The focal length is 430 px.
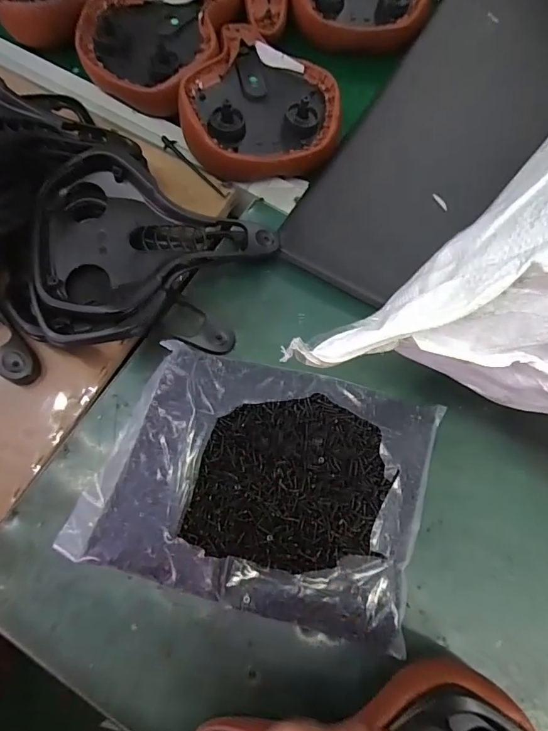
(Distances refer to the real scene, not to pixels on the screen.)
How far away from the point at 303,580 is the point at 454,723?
0.450ft

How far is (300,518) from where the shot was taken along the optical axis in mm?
391

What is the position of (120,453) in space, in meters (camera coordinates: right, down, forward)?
(-0.146, 0.084, 0.412)

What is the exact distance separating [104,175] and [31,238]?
4.03 inches

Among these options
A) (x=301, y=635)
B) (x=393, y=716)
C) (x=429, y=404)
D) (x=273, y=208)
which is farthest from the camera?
(x=273, y=208)

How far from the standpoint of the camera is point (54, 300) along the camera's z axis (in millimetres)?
414

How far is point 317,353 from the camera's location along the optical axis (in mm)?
272

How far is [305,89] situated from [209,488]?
1.620 feet

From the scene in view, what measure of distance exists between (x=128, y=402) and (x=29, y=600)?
18.9 centimetres

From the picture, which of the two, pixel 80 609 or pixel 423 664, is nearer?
pixel 423 664

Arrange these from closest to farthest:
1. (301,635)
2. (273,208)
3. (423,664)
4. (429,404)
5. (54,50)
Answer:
(423,664)
(301,635)
(429,404)
(273,208)
(54,50)

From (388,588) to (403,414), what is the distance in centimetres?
15.3

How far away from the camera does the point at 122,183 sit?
0.46 metres

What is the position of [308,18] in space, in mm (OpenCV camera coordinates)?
(49, -482, 600)

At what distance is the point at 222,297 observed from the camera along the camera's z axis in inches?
18.81

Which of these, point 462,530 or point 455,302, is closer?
point 455,302

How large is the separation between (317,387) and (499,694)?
0.27 meters

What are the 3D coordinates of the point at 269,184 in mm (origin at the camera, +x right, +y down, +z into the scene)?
(-5, -227, 543)

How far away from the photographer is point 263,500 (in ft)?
1.29

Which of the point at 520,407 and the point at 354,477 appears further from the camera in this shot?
the point at 354,477

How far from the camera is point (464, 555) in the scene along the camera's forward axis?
1.313ft

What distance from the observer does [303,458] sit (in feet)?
1.31

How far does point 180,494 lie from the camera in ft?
1.23
